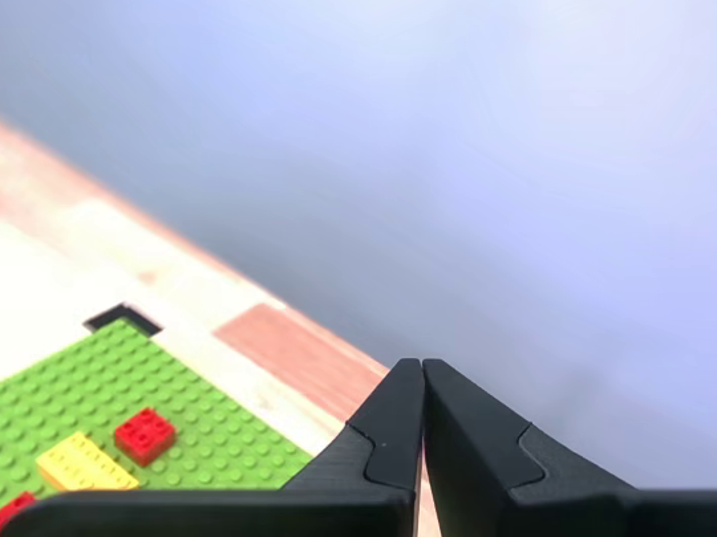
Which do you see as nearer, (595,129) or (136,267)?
(136,267)

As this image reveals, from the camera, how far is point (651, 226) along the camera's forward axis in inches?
33.11

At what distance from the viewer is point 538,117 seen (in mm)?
873

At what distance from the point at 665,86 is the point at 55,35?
1.455m

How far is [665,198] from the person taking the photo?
0.815m

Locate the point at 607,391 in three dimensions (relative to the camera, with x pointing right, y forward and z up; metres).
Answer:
(0.486, 0.992, -0.241)

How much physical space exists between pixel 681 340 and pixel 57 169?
3.324ft

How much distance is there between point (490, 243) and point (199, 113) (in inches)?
29.67

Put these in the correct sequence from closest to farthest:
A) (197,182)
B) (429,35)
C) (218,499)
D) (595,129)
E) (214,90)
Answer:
(218,499) → (595,129) → (429,35) → (214,90) → (197,182)

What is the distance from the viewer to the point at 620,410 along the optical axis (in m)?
0.990

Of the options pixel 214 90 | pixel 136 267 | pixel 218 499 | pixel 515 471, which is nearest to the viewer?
pixel 218 499

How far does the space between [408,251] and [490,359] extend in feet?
0.957

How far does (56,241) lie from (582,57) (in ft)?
2.545

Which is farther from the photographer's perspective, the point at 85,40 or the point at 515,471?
the point at 85,40

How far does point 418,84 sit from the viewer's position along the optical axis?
962 mm

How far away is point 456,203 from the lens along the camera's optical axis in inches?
39.87

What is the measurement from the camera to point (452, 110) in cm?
94.8

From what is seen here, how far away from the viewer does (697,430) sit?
0.921m

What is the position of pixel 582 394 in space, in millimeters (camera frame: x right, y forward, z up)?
(448, 1021, -253)

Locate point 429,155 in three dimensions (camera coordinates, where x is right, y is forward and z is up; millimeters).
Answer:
(136, 1004, 215)

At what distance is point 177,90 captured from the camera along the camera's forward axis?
127.7 cm

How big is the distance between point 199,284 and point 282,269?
0.728m
